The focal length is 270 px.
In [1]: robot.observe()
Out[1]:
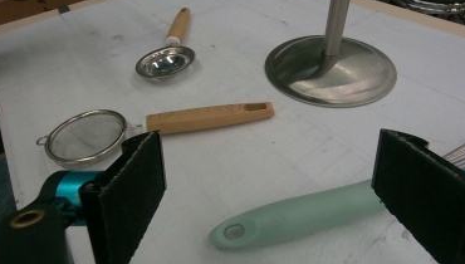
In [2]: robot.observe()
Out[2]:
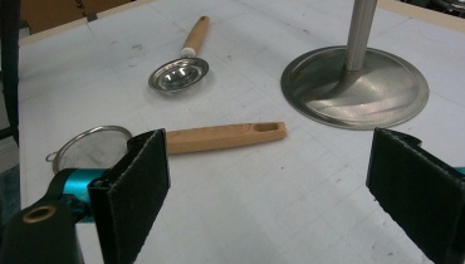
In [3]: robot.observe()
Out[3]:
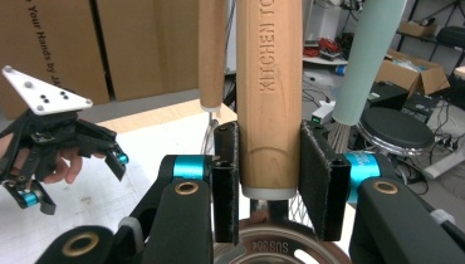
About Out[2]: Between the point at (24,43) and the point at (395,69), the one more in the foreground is the point at (395,69).
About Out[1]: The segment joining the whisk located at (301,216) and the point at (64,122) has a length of 9.3 inches.
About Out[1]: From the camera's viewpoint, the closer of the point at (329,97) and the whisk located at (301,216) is the whisk located at (301,216).
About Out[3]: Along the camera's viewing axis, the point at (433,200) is 56.5 inches out.
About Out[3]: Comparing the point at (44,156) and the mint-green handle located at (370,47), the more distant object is the point at (44,156).
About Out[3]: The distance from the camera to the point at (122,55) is 76.0 inches.
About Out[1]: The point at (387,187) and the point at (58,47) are 19.0 inches apart.
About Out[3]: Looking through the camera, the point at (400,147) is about 43.4 inches away.
